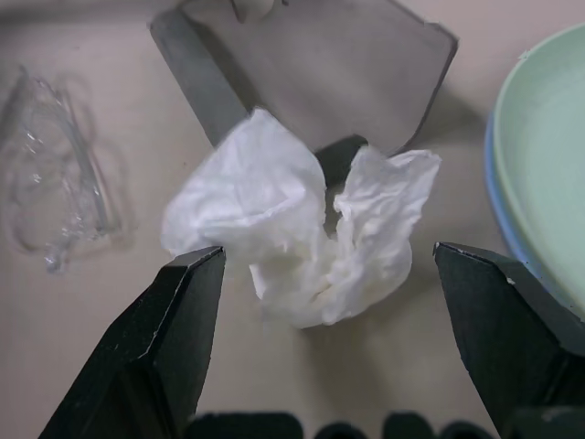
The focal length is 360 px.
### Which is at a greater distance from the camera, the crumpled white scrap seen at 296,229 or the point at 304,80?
The point at 304,80.

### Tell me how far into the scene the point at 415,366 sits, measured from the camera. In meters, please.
0.122 m.

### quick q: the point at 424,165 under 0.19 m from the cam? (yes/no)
Yes.

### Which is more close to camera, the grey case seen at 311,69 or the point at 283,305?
The point at 283,305.

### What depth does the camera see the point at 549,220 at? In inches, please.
5.7 in.

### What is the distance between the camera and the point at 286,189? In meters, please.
0.107 m.

